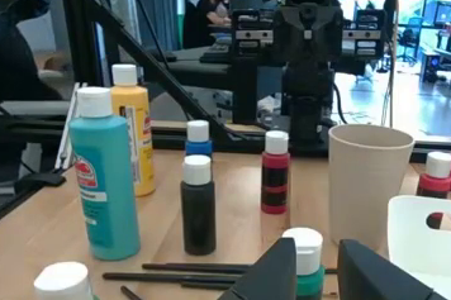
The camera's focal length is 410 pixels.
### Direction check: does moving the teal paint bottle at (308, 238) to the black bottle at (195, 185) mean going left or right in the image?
left

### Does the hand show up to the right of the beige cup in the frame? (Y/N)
N

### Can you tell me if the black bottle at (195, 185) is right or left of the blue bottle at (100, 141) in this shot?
right

